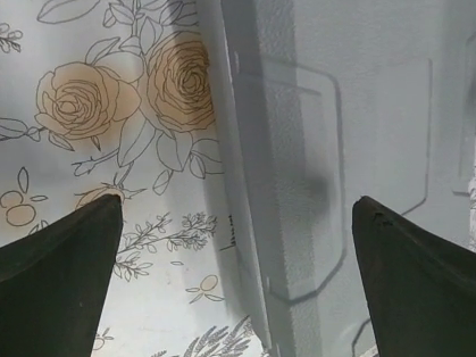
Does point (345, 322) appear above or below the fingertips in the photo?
Below.
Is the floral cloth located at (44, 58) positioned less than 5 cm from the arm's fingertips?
Nope.
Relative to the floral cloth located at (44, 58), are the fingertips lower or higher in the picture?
Lower.
